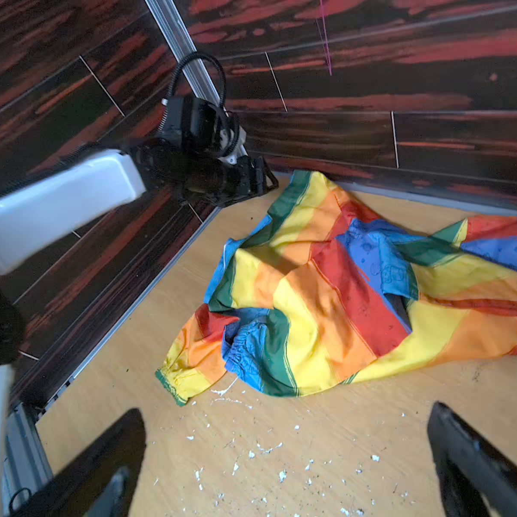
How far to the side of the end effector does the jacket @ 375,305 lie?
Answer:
right 5.1 inches
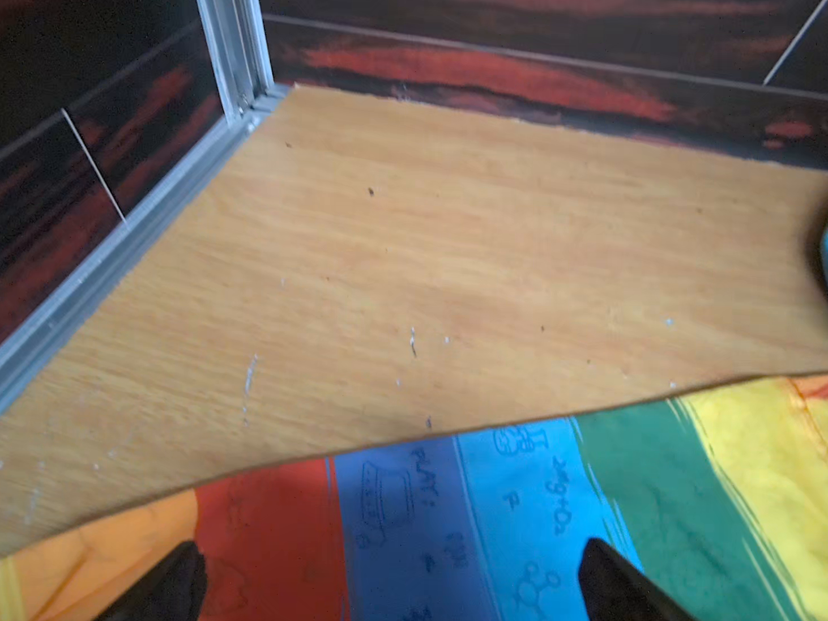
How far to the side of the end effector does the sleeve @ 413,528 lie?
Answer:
right 0.6 inches
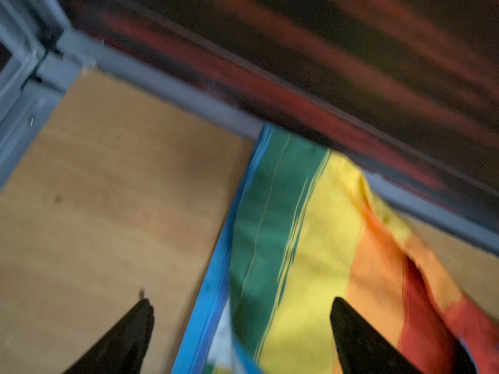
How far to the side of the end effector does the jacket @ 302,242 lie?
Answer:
right 2.3 inches
